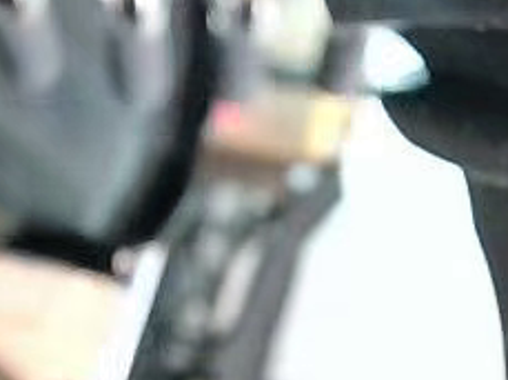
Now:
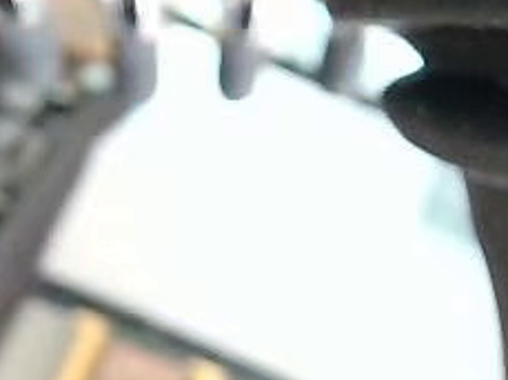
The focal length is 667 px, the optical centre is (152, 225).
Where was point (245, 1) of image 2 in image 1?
moved
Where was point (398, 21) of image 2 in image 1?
on the gripper
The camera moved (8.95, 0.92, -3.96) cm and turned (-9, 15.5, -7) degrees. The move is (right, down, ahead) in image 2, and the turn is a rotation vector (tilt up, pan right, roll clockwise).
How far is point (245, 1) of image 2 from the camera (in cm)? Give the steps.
In image 1: it moved, so can't triangulate
Depth: about 14.6 cm
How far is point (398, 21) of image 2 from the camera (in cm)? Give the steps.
In image 1: it moves with the camera, so can't triangulate
Depth: about 6.2 cm
